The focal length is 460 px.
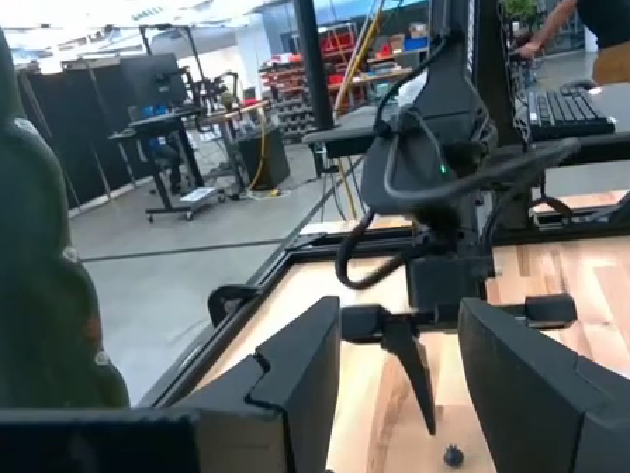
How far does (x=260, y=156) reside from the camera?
17.906 ft

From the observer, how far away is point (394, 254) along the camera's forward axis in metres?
0.98

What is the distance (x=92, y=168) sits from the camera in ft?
17.62

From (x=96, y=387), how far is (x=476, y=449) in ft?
1.35

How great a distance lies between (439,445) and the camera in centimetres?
47.4

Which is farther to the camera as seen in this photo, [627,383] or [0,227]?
[0,227]

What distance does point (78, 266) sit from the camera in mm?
158

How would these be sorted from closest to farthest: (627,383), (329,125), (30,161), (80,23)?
(627,383) → (30,161) → (329,125) → (80,23)

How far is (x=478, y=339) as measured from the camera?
88 millimetres

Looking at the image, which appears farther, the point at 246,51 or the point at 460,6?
the point at 246,51

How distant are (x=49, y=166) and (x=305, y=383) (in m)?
0.12

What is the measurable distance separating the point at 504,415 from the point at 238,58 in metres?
6.00

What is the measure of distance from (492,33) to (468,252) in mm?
302

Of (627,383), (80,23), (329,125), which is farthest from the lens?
(80,23)

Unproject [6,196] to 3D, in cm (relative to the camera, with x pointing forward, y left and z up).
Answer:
(14.5, 9.2, 1.2)

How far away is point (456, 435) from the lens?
48.0cm

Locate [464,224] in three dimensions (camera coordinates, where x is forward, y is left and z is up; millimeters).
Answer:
(353, -120, 10)

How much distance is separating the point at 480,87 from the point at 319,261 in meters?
0.57

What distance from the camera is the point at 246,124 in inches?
222.38

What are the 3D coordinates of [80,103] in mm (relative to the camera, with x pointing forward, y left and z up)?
(5189, 2529, 1448)

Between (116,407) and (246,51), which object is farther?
(246,51)

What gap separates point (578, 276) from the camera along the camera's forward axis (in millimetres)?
717

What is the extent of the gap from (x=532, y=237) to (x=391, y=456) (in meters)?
0.58
